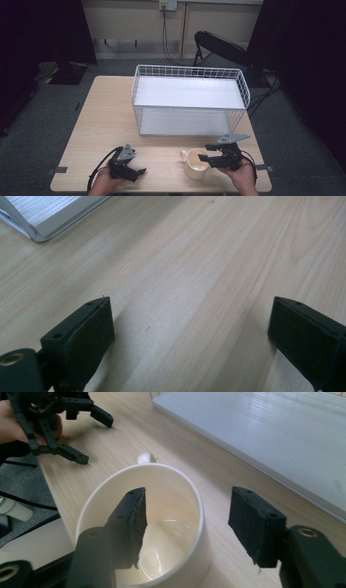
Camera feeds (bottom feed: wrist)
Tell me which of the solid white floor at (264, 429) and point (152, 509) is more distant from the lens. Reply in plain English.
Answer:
As for the solid white floor at (264, 429) and point (152, 509), the farther away is the solid white floor at (264, 429).
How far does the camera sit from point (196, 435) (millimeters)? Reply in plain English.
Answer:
Point (196, 435) is at a depth of 271 millimeters.
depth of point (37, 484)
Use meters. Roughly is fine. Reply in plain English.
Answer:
Point (37, 484) is at a depth of 1.24 meters.
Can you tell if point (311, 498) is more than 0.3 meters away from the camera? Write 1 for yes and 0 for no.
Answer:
0
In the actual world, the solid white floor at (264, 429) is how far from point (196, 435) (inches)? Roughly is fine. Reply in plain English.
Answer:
From the solid white floor at (264, 429) to point (196, 435) it is 4 inches.
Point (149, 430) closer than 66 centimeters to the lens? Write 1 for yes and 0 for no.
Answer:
1
